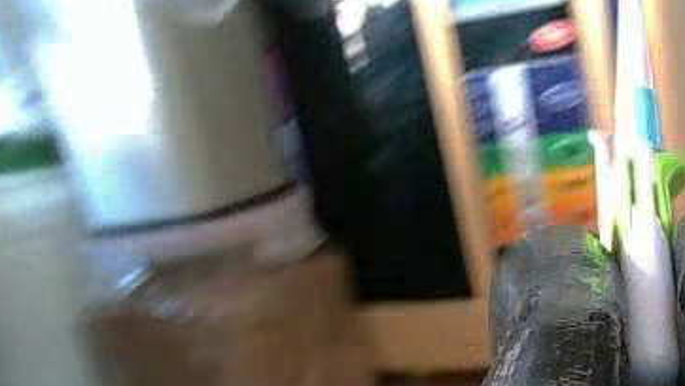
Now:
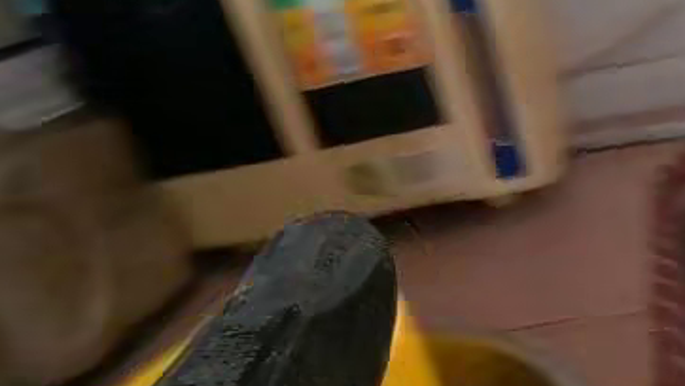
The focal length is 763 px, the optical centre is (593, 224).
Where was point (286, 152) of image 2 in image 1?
[475, 294]
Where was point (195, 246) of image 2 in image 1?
[382, 368]
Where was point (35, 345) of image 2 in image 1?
out of view
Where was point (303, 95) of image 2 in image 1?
[497, 249]
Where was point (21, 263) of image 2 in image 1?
[260, 372]
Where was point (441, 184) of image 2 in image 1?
hidden
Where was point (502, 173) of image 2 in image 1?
hidden
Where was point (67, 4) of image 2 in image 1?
[321, 159]
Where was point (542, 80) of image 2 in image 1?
out of view
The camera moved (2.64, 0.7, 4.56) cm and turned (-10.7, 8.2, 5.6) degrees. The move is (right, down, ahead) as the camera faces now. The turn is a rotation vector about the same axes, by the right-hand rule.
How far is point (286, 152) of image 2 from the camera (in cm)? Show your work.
In image 1: (475, 294)
Lens distortion: small
Without the rotation = (475, 294) rotated by (10.7, -8.2, -5.6) degrees = (361, 168)
Parallax in x = 361 - 286 = 75 px
Pixels from centre = 361 - 593 = -232 px
Depth = (focal length * move right - pixels from centre * move ahead) / parallax = (763 * 2.64 - (-232) * 4.56) / 75 = (2014.32 - (-1057.92)) / 75 = 3072.24 / 75 = 41.0 cm
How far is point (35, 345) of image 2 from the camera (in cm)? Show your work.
In image 1: out of view, so can't triangulate
Depth ≈ 34.1 cm
